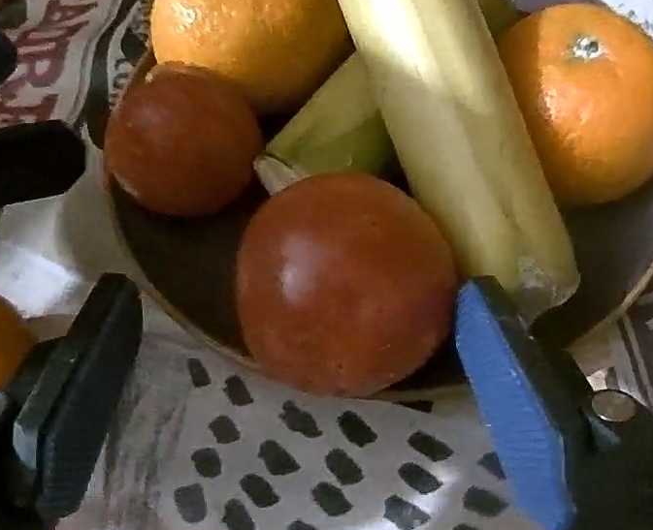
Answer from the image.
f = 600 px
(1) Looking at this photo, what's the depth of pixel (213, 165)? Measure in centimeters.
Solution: Maybe 16.1cm.
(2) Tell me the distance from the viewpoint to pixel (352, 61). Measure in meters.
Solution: Maybe 0.177m.
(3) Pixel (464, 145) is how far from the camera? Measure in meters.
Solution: That's 0.130m.
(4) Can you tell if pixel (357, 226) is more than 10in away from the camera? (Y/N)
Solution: N
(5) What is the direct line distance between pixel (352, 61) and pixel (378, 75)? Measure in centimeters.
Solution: Estimated: 3.8cm.
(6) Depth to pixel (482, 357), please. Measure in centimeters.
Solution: About 10.9cm.
